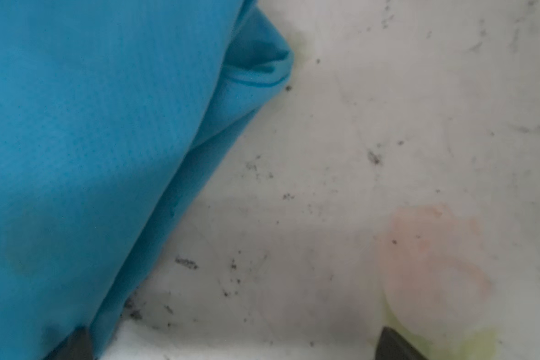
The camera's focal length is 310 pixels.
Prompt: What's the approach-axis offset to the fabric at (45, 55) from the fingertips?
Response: 1.7 centimeters

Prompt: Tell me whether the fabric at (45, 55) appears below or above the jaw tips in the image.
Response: above

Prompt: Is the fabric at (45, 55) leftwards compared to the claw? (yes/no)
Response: yes

